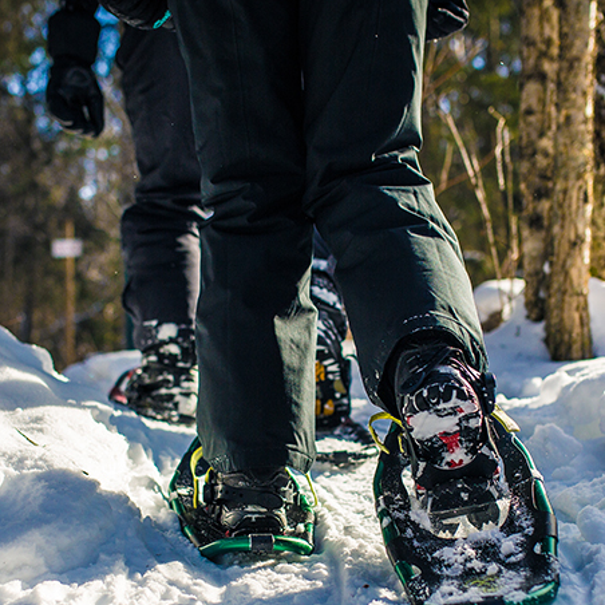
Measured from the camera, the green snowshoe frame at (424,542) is 82.1 cm away.
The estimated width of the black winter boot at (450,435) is 9.6 cm.
